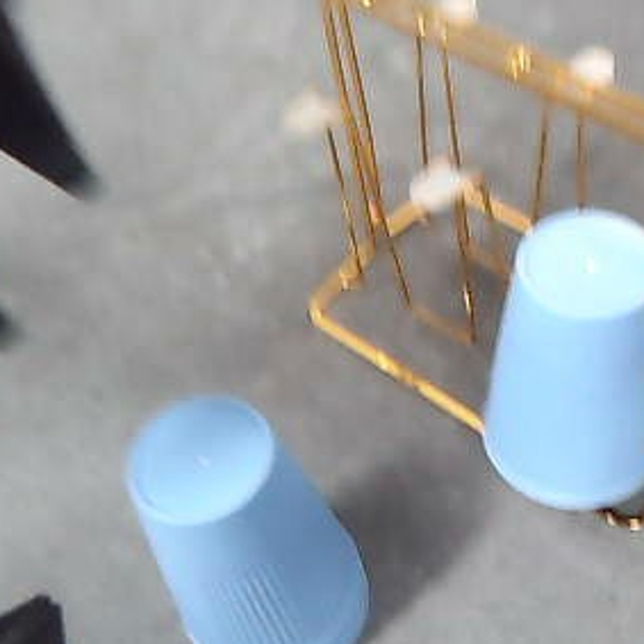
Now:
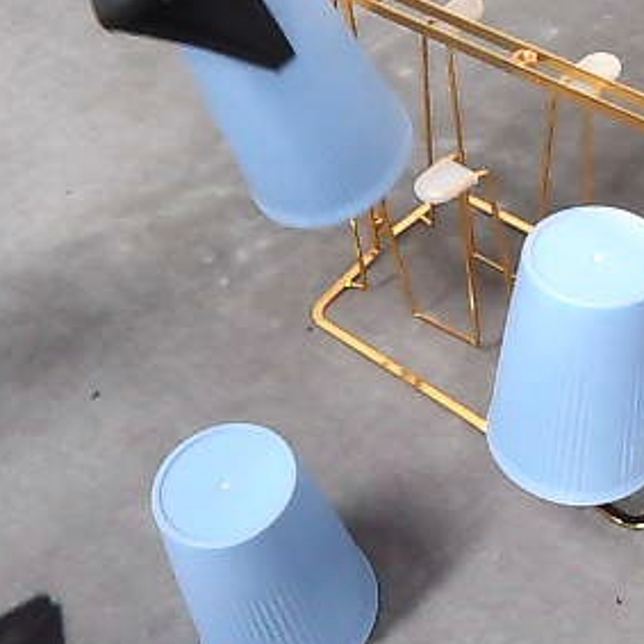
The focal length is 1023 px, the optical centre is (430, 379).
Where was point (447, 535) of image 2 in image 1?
[444, 534]
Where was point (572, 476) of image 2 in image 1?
[566, 477]
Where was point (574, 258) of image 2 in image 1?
[566, 268]
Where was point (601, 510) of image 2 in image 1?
[595, 511]
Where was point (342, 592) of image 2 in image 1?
[341, 595]
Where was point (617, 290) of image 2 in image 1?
[609, 303]
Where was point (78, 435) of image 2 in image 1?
[79, 436]
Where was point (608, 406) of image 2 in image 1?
[601, 415]
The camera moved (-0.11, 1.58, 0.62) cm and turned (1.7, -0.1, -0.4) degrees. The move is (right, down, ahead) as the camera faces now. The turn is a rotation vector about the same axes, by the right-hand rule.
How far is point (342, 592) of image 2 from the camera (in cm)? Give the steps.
Match in image 1: (341, 595)
Lens distortion: small
With the camera's turn undone = (341, 595) rotated by (-1.7, 0.1, 0.4) degrees = (341, 626)
Disparity in y = 626 - 592 = 34 px
Pixels from centre = 626 - 379 = 247 px
Depth = (focal length · move down - pixels from centre · move ahead) / disparity = (1023 · 1.58 - 247 · 0.62) / 34 = (1616.34 - 153.14) / 34 = 1463.2 / 34 = 43.0 cm
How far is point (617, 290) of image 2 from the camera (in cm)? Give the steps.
Match in image 1: (609, 303)
Lens distortion: small
With the camera's turn undone = (609, 303) rotated by (-1.7, 0.1, 0.4) degrees = (611, 335)
Disparity in y = 335 - 290 = 45 px
Pixels from centre = 335 - 379 = -44 px
Depth = (focal length · move down - pixels from centre · move ahead) / disparity = (1023 · 1.58 - (-44) · 0.62) / 45 = (1616.34 - (-27.28)) / 45 = 1643.62 / 45 = 36.5 cm
